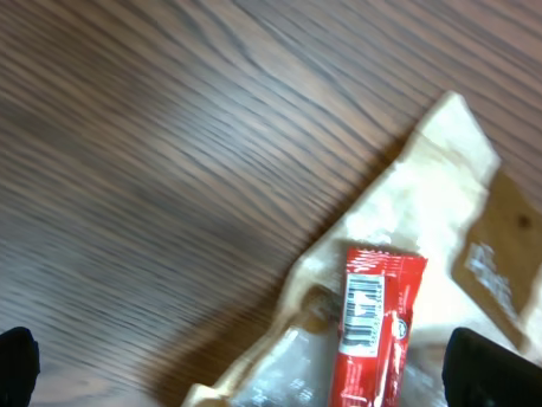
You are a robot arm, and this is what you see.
<question>To pick up the white barcode, how wide is it across?</question>
<answer>16mm</answer>
<question>Can you estimate how long the white barcode is?
[a] 16mm
[b] 63mm
[c] 125mm
[d] 32mm</question>
<answer>d</answer>
<question>Let me know the depth of the white barcode.
[a] 150mm
[b] 98mm
[c] 230mm
[d] 350mm</question>
<answer>a</answer>
